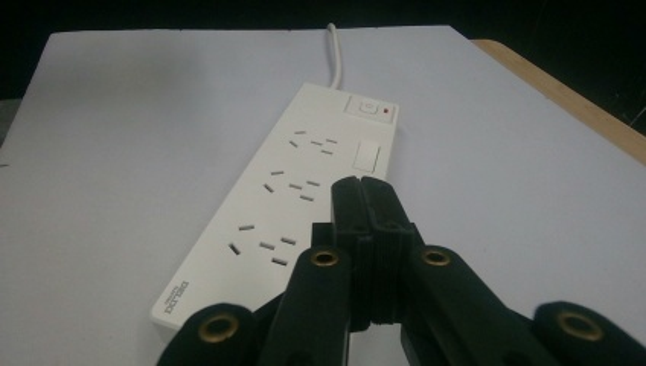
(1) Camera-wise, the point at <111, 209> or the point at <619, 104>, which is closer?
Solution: point at <111, 209>
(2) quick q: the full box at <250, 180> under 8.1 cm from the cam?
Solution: Not in the image.
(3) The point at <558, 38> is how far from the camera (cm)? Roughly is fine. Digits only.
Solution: 124
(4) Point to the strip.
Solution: <296, 183>
